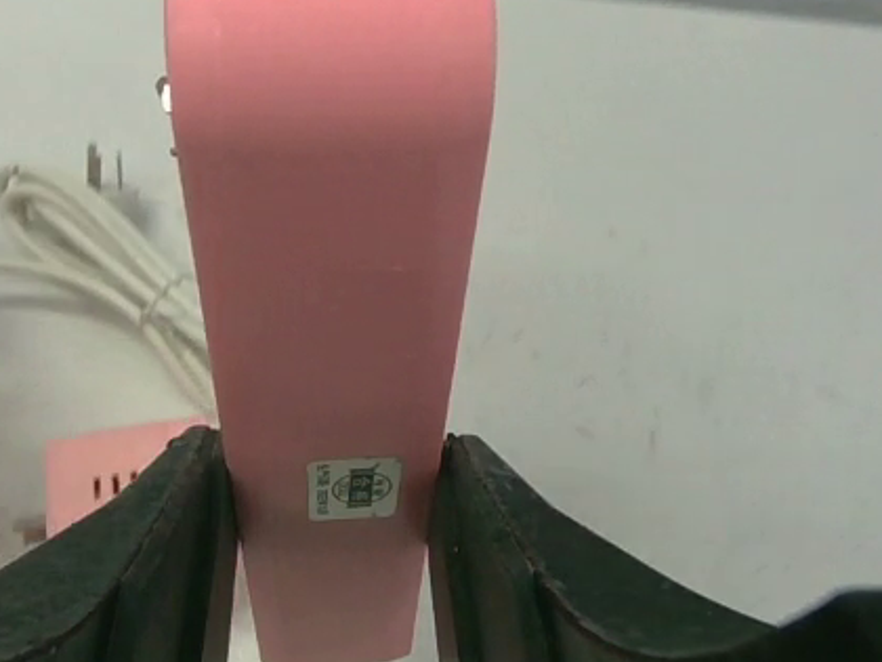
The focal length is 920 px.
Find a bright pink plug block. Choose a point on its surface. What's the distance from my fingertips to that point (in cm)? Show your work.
Where the fingertips would meet: pixel (331, 449), depth: about 14.9 cm
Bright pink plug block: pixel (328, 1), depth: about 7.7 cm
Forward = object depth - fingertip depth = 7.7 - 14.9 = -7.2 cm
Right of the fingertips: about 0.1 cm
Down from the fingertips: about -4.7 cm
Straight-line distance = sqrt(forward^2 + right^2 + down^2) = sqrt((-7.2)^2 + 0.1^2 + (-4.7)^2) = 8.6 cm
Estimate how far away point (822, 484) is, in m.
0.381
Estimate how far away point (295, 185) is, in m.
0.086
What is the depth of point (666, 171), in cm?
46.6
